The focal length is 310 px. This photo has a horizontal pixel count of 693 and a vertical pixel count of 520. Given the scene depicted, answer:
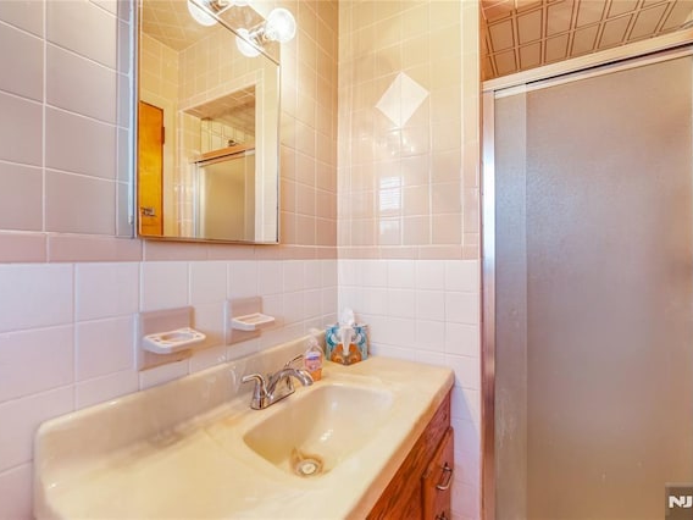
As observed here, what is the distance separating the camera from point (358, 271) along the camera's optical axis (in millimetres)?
1308

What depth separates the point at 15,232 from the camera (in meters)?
0.52

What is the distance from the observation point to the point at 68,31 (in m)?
0.58

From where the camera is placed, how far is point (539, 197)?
1098 millimetres

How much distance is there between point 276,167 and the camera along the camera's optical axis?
103 centimetres

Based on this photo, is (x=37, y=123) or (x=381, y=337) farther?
(x=381, y=337)

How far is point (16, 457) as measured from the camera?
1.70 feet

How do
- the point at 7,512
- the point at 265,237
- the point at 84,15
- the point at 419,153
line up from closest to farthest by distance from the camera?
1. the point at 7,512
2. the point at 84,15
3. the point at 265,237
4. the point at 419,153

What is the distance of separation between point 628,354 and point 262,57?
1.49 metres

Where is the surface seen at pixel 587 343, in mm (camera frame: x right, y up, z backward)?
(806, -279, -1035)

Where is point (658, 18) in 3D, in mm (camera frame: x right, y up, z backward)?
(1319, 1018, -1305)

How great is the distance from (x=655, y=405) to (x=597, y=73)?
42.6 inches

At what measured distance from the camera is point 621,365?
39.4 inches

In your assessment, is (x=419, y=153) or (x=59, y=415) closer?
(x=59, y=415)

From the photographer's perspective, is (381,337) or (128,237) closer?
(128,237)

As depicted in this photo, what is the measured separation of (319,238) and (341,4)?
1.03 m

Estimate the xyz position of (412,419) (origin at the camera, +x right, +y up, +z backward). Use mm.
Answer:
(159, -379, -747)

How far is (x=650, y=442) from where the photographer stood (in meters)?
0.98

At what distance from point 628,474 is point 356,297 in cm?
108

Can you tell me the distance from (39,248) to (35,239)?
1 cm

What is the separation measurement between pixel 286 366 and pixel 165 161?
0.62m

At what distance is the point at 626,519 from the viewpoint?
101 cm

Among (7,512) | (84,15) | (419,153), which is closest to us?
(7,512)
